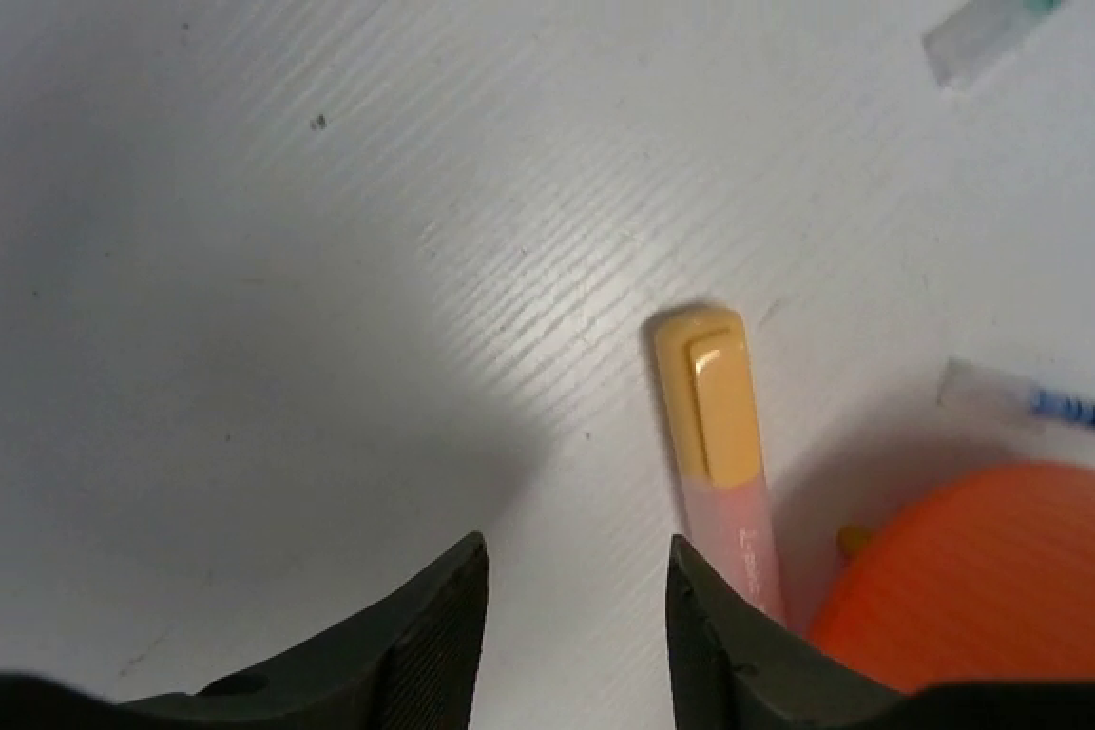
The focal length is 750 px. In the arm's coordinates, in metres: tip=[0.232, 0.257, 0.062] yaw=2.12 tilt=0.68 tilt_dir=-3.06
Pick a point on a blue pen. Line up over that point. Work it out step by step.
Blue pen: pixel (1090, 413)
Going straight down, the gripper lands at: (514, 477)
Gap right in the picture ≈ 0.191 m
Gap up in the picture ≈ 0.006 m
Picture right, in the arm's axes = (cos(yaw), sin(yaw)) = (cos(2.12), sin(2.12)) = (-0.522, 0.853)
Picture up, in the arm's axes = (-sin(yaw), cos(yaw)) = (-0.853, -0.522)
Move = gap right × picture right + gap up × picture up = 0.191 × (-0.522, 0.853) + 0.006 × (-0.853, -0.522) = (-0.105, 0.160) m
Target = tip + move = (0.232, 0.257) + (-0.105, 0.160) = (0.127, 0.417) m
Length of the move = √((-0.105)² + 0.160²) = 0.191 m
Already lined up (within 0.02 m)? 0.191 ≥ 0.02, so no
